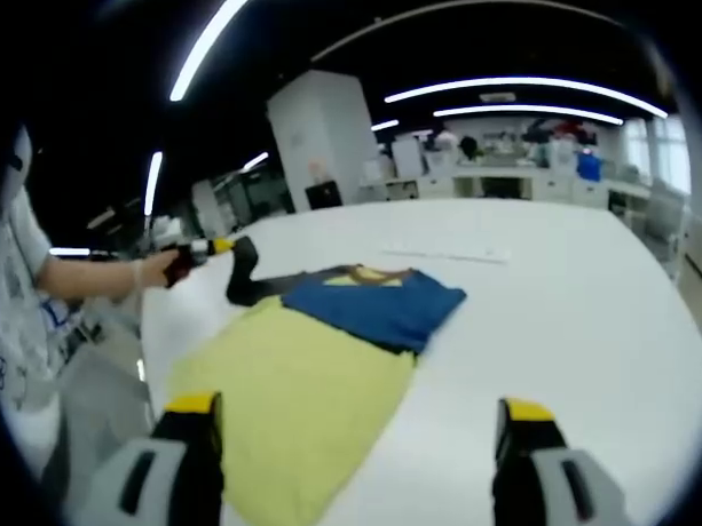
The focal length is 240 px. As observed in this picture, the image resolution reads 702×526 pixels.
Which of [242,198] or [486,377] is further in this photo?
[242,198]

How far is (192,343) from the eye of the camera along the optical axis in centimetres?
39.4

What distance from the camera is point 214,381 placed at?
0.923 feet

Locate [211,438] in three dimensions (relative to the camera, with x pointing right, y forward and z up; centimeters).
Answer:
(-5.5, 6.2, -6.6)

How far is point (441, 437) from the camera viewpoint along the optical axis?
6.08 inches

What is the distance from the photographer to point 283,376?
0.27 metres

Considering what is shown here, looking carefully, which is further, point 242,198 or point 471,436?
point 242,198

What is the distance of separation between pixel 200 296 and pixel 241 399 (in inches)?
20.38

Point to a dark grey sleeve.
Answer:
[253,283]

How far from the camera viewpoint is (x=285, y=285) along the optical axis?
52.9 cm

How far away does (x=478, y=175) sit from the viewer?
206.1 cm

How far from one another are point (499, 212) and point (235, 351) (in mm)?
838

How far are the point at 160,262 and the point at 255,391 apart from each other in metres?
0.34

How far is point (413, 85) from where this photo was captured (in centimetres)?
384.4

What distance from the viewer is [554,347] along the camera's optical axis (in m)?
0.19

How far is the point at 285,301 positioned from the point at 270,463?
312mm

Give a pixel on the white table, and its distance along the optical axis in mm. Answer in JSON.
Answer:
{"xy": [551, 310], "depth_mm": 243}

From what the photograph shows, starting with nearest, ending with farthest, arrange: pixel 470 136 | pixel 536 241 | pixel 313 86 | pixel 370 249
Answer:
pixel 536 241
pixel 370 249
pixel 313 86
pixel 470 136

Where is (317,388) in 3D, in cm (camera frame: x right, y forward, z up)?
(-3.8, 24.2, -14.0)
